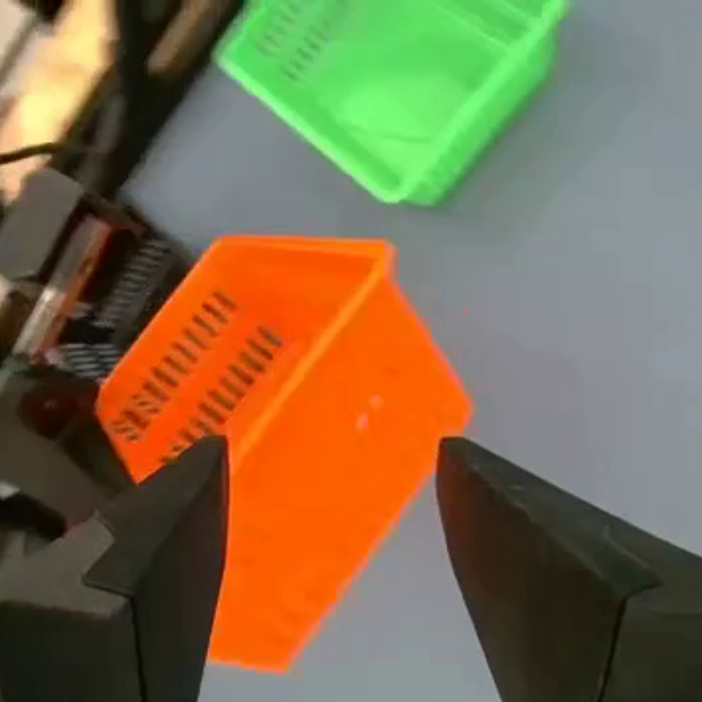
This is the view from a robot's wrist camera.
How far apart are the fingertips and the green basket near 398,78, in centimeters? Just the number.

32.0

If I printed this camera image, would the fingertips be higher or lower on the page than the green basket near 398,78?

lower

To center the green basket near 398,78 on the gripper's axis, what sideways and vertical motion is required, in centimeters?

right by 5.8, up by 8.4

